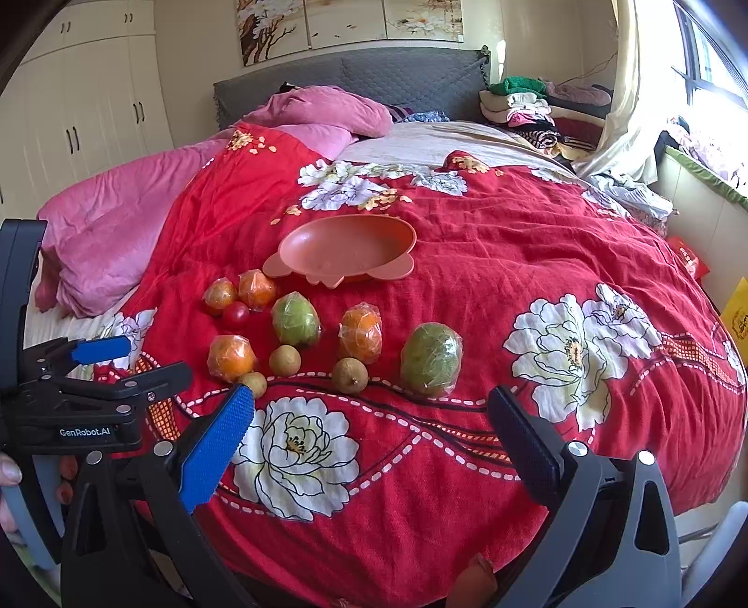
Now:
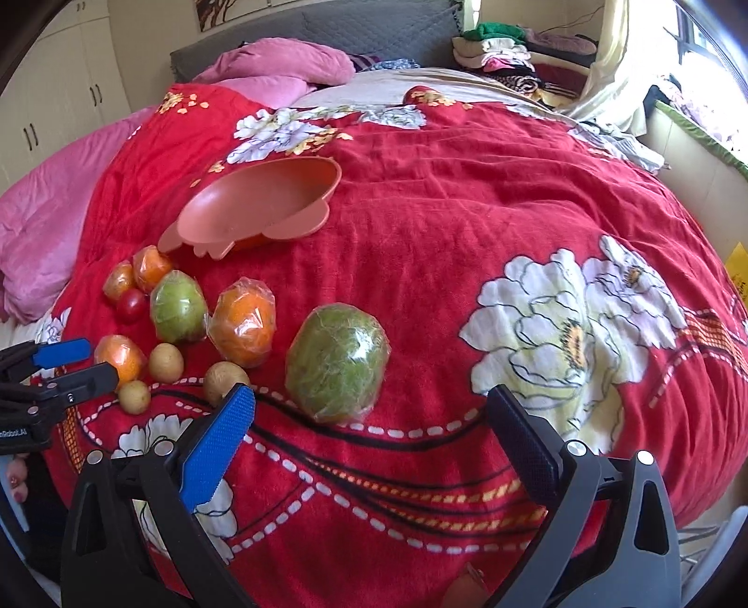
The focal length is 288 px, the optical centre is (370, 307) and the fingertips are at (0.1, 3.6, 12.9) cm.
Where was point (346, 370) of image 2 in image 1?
[445, 358]
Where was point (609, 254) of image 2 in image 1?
[602, 297]
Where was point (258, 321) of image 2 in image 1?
[378, 331]
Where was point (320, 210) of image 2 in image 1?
[408, 262]
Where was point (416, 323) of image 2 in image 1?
[476, 339]
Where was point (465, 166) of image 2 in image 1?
[502, 232]
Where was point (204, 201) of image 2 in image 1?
[297, 240]
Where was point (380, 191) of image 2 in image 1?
[442, 249]
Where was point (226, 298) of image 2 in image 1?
[353, 314]
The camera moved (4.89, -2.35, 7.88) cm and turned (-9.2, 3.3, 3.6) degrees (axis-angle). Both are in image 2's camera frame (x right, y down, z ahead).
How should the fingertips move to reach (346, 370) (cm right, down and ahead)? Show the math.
In image 1: (445, 358)
Lens distortion: small
With the camera's turn undone = (445, 358) rotated by (9.2, -3.3, -3.6) degrees = (428, 307)
Disparity in x = 428 - 346 = 82 px
Pixels from centre = 428 - 370 = 58 px
Depth = (focal length · move right - pixels from centre · move ahead) / disparity = (288 · 4.89 - 58 · 7.88) / 82 = (1408.32 - 457.04) / 82 = 951.28 / 82 = 11.6 cm
Right of the camera = (x - centre x) · depth / focal length = (346 - 370) · 11.6 / 288 = -1.0 cm
Down from the camera = (y - centre y) · depth / focal length = (370 - 307) · 11.6 / 288 = 2.5 cm
From the fingertips = (right, down, depth) - fingertips = (-1.0, 2.5, 11.6) - (0.1, 3.6, 12.9) = (-1.1, -1.1, -1.3) cm
Would closing now pinch that exact spot? maybe
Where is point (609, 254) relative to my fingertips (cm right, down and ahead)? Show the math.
In image 1: (602, 297)
Lens distortion: too large to triangulate
Estimated depth ≈ 15.2 cm
Right of the camera ≈ 17.4 cm
Down from the camera ≈ -3.9 cm
From the fingertips = (right, down, depth) - fingertips = (17.4, -3.9, 15.2) - (0.1, 3.6, 12.9) = (17.3, -7.5, 2.3) cm
Would closing now pinch that exact spot? no
